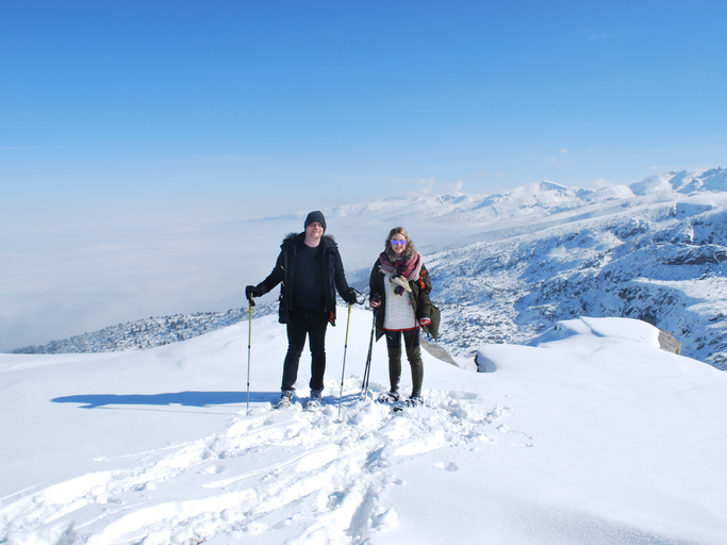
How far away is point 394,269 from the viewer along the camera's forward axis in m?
6.17

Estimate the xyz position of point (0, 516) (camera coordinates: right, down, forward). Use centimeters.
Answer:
(-329, 222, 352)

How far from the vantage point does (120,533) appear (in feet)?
10.7

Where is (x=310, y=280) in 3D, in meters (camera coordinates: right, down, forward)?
(-0.84, 0.14, 6.21)

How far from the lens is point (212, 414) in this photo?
19.9 ft

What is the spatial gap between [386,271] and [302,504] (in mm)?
3442

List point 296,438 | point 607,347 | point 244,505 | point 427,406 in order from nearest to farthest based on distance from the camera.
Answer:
point 244,505
point 296,438
point 427,406
point 607,347

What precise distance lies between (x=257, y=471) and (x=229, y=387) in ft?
11.3

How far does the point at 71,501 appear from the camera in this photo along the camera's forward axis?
12.6ft

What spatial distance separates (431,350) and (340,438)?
30.2 ft

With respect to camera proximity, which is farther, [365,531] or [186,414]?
[186,414]

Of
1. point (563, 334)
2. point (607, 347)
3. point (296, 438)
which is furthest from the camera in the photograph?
point (563, 334)

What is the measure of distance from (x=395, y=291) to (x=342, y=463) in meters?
2.69

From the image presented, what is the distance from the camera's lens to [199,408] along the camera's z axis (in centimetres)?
633

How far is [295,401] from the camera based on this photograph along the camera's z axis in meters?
6.68

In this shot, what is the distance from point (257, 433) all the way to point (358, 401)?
6.08ft

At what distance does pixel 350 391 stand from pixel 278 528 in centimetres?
414

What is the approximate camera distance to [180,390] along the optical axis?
7350 mm

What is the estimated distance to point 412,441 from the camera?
16.7ft

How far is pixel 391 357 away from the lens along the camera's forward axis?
21.3 feet

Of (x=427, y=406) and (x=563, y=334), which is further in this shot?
(x=563, y=334)

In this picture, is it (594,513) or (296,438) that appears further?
(296,438)

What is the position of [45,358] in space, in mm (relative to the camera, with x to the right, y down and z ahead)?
(-8988, 2441, 10982)
